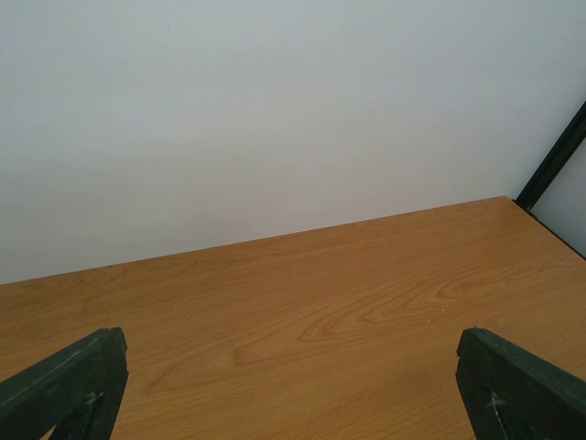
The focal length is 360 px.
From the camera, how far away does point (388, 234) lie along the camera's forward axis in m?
0.669

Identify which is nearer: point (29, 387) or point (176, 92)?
point (29, 387)

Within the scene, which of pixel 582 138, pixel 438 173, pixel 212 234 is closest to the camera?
pixel 212 234

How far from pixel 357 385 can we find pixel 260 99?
0.377m

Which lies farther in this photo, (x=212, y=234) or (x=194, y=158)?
(x=212, y=234)

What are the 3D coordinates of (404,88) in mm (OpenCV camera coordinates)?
(164, -191, 509)

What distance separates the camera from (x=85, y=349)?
7.8 cm

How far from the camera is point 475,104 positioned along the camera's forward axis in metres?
0.582

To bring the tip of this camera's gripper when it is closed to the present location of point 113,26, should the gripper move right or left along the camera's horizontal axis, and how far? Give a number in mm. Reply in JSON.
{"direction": "left", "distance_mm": 169}

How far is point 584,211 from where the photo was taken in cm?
74.0

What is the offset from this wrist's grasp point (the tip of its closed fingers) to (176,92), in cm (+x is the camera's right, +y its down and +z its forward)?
(-12.9, -18.1, 30.8)

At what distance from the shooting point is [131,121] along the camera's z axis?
1.337ft

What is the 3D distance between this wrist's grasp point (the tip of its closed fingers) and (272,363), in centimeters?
39.0

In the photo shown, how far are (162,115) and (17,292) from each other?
32.4cm

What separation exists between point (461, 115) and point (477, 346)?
0.593 metres

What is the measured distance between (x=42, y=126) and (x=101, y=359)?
39.3 cm

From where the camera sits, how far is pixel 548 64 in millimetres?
578

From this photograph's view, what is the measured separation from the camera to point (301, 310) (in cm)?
52.2

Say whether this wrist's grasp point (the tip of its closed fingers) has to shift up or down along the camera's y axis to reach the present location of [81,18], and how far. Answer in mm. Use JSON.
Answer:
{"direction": "up", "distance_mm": 222}

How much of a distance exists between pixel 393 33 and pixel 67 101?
1.267ft

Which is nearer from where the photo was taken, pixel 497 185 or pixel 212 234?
pixel 212 234

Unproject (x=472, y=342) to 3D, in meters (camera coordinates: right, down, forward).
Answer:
(0.045, 0.030, 0.088)

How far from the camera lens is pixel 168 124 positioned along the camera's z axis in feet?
1.394

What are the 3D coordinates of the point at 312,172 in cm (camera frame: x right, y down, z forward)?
(3.6, -7.7, 55.9)

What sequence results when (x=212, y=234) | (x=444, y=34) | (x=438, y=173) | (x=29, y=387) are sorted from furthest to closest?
1. (x=438, y=173)
2. (x=212, y=234)
3. (x=444, y=34)
4. (x=29, y=387)

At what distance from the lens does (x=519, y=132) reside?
673 millimetres

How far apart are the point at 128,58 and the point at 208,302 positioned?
32.4 centimetres
